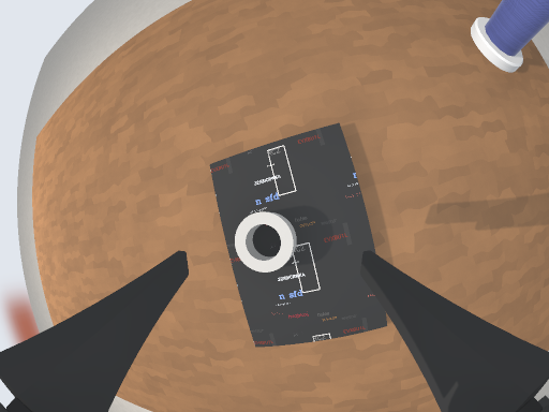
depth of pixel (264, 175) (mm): 218
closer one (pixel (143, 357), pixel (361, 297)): pixel (361, 297)
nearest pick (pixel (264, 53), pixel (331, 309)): pixel (331, 309)
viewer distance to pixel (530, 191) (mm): 148
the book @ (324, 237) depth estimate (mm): 202
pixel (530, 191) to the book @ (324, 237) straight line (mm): 272
